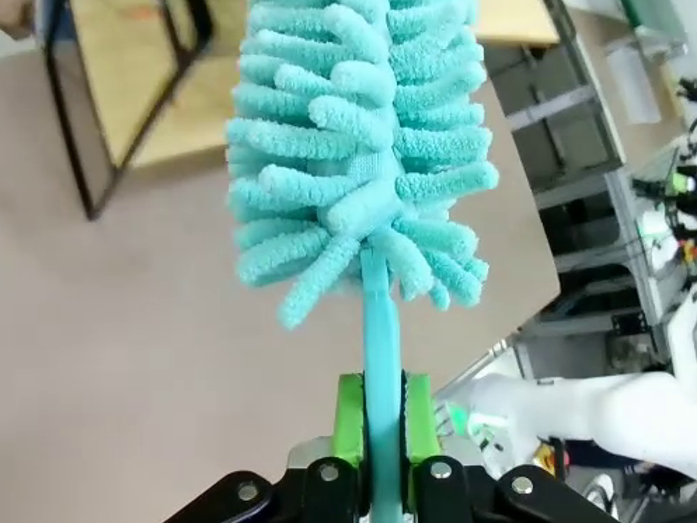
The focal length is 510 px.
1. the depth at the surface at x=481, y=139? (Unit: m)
0.137m
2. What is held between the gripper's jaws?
The handle of a teal duster
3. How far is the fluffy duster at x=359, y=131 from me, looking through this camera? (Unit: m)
0.118m
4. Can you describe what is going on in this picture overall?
A gripper with green pads holds the teal handle of a fluffy microfiber duster, whose head fills the upper middle of the view. Behind it are a plain beige surface and light wood-colored furniture with dark metal legs. On the right there is a cluttered area with metal framing and a white robot arm.
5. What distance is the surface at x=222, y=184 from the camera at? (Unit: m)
0.594m
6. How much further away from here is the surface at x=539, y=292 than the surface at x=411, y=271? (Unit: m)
0.816m
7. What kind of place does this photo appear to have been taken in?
It looks like an indoor workspace or lab with furniture, metal framing and robotic equipment.
